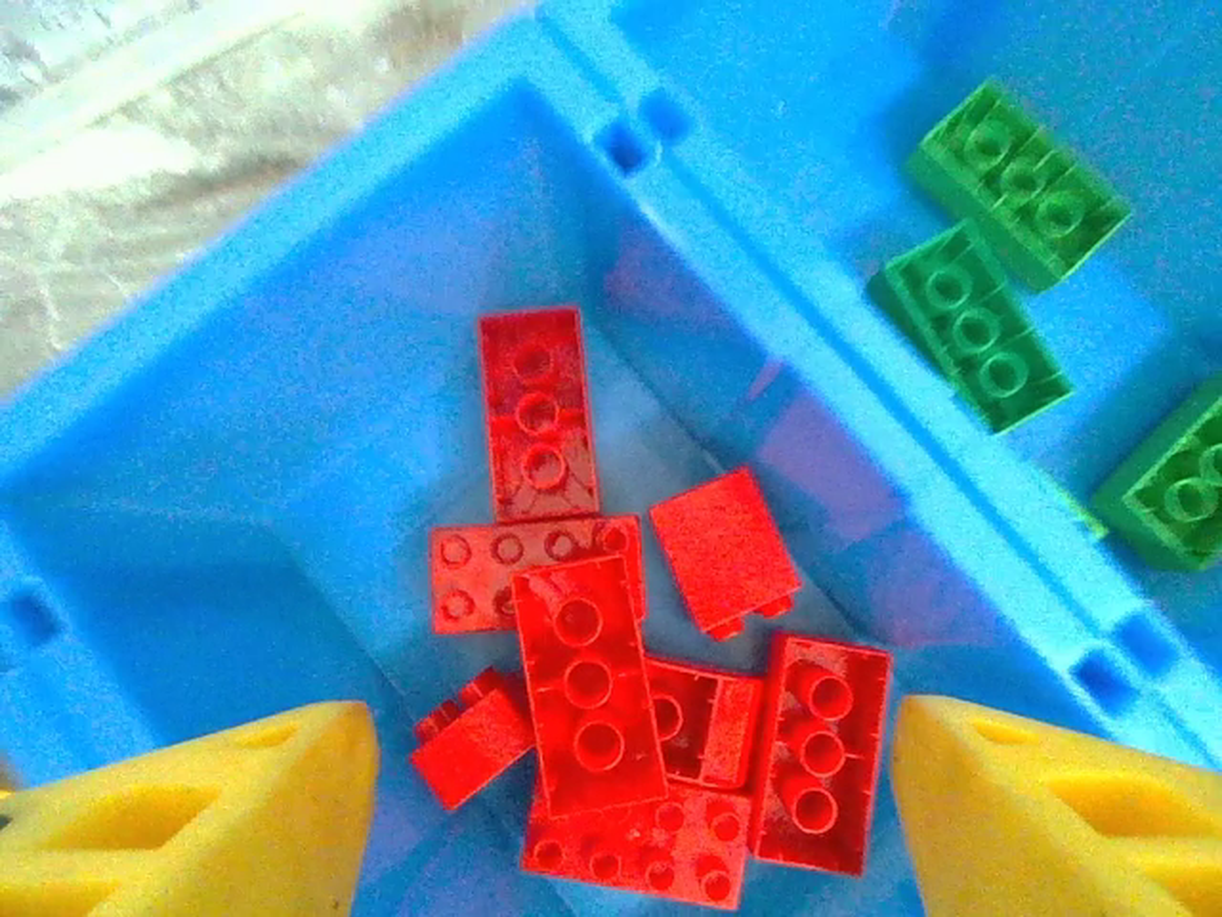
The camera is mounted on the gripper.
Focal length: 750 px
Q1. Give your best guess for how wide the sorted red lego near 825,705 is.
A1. 1.4 inches or so.

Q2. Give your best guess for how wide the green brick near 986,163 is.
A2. 1.4 inches or so.

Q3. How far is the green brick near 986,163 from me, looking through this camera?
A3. Looks like 9.5 inches.

